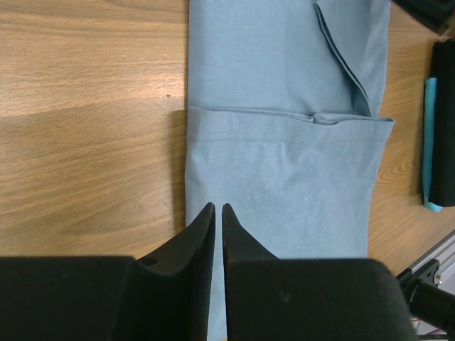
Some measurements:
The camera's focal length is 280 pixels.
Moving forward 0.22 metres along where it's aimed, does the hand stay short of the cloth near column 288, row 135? no
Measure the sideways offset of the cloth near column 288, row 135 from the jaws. 0.065 metres to the right
